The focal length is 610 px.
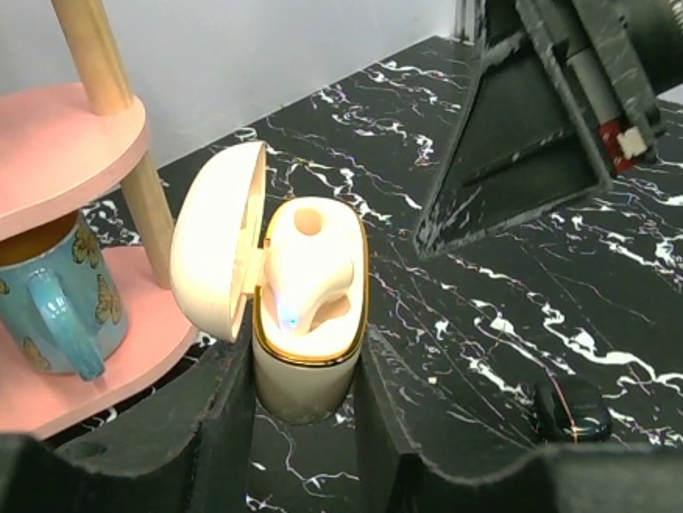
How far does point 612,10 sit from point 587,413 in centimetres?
27.9

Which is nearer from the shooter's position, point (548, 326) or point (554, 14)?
point (554, 14)

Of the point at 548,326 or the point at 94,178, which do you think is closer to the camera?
the point at 94,178

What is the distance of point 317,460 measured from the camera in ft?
1.371

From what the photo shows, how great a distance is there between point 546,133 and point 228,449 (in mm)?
179

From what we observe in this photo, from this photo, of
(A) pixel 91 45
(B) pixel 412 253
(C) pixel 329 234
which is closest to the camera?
(C) pixel 329 234

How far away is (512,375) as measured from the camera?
0.460 meters

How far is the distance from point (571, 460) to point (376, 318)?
48.2cm

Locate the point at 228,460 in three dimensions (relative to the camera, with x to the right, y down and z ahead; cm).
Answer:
(-1.7, 3.1, 9.2)

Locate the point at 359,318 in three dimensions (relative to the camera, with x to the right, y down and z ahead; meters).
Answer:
(0.003, 0.012, 0.121)

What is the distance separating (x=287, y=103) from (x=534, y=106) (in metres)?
0.638

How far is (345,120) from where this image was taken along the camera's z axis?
77.9 centimetres

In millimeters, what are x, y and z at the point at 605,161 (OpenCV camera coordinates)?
(95, -34, 223)

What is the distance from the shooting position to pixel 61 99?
1.465ft

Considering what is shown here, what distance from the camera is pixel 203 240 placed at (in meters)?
0.110

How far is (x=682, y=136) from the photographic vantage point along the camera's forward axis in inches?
26.95

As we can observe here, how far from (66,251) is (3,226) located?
65mm

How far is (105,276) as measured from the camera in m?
0.447

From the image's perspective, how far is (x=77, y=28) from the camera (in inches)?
14.88

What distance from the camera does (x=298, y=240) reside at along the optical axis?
0.411 ft

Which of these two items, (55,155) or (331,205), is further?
(55,155)

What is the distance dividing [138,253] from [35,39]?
0.234 m

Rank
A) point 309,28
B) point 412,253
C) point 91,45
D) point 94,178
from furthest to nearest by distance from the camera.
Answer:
1. point 309,28
2. point 412,253
3. point 91,45
4. point 94,178
